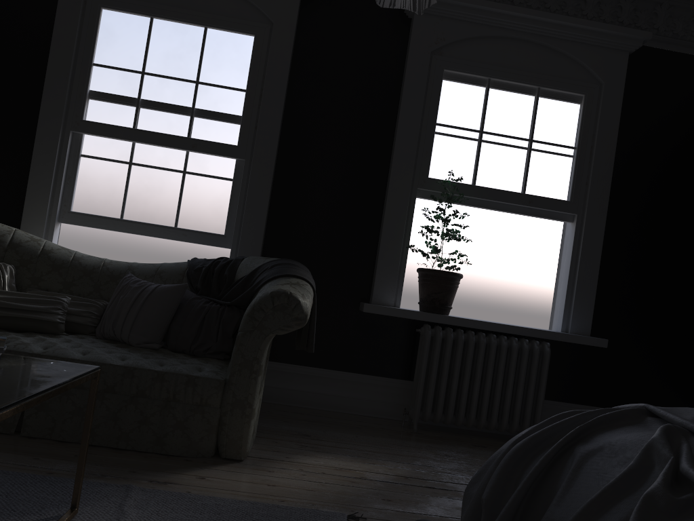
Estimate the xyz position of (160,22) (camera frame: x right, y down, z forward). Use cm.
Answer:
(-149, -199, 479)

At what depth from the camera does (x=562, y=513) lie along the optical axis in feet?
6.61

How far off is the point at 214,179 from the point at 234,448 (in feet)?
7.89

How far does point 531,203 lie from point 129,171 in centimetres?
327

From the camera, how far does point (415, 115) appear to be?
4881 mm

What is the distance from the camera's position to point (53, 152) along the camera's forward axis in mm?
4649

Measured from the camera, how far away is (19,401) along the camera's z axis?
162cm

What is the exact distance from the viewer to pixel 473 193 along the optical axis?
4940 mm

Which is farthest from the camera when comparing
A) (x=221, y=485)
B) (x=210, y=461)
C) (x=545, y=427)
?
(x=210, y=461)

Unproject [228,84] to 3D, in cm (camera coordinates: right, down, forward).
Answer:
(-95, -151, 482)

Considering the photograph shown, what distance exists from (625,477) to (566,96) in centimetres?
393

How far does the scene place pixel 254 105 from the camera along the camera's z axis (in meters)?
4.81

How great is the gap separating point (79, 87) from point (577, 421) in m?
4.30

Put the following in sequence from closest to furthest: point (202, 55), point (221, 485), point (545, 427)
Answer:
point (545, 427), point (221, 485), point (202, 55)

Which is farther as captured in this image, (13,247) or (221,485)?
(13,247)

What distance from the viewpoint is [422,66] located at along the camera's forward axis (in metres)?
4.89

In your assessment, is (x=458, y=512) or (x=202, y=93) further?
(x=202, y=93)

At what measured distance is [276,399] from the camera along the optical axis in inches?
191

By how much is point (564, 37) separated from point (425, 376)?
300 cm

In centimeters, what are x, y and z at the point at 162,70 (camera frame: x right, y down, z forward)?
(-146, -161, 478)

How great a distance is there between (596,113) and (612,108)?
131mm

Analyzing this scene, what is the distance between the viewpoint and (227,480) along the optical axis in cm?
289

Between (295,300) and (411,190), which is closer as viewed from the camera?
(295,300)
